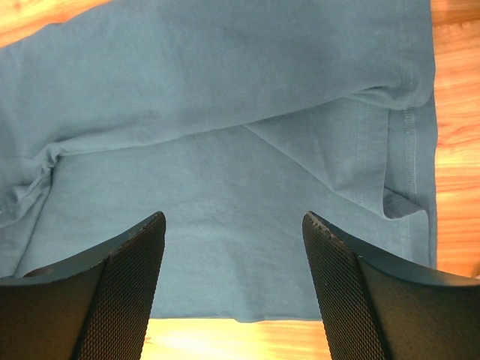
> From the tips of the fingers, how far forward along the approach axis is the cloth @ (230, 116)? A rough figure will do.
around 131 millimetres
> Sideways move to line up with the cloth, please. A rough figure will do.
4 millimetres to the left
